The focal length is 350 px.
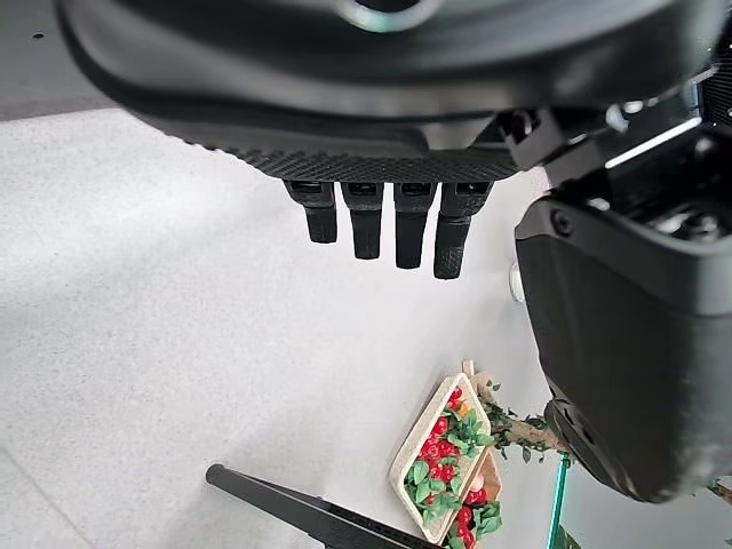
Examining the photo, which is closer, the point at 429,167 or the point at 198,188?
the point at 429,167

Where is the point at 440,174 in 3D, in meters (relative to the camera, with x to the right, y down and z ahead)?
(0.015, -0.030, 0.093)

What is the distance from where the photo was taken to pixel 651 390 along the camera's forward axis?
0.217 feet

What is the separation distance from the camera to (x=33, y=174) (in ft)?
1.564

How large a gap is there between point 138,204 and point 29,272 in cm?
18.0

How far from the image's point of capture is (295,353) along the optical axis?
79.4 centimetres

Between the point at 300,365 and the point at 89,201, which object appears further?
the point at 300,365

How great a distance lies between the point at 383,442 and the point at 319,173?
1.024 metres

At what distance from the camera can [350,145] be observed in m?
0.063

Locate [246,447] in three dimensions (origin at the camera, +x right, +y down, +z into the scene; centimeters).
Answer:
(-26.8, 31.8, 67.7)

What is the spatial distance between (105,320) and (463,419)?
42.96 inches

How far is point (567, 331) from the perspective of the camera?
8.0cm

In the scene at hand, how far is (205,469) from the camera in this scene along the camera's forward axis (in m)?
0.614

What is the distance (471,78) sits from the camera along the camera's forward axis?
0.159 ft

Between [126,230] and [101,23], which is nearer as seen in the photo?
[101,23]

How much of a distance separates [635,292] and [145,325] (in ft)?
2.197

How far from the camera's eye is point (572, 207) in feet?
0.216
